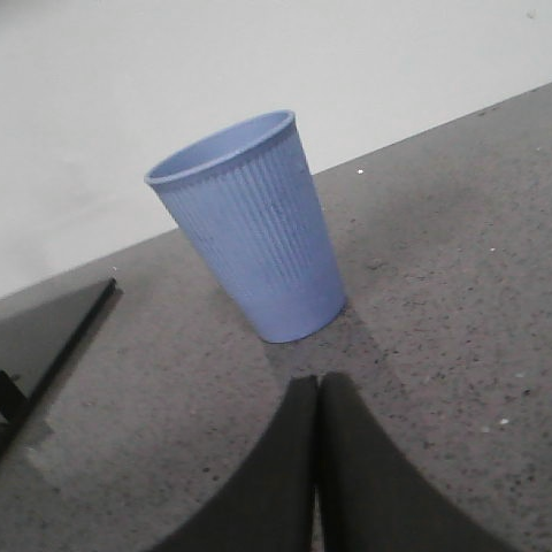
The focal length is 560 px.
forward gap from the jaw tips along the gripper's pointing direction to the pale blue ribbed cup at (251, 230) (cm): 16
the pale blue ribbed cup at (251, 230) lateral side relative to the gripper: left
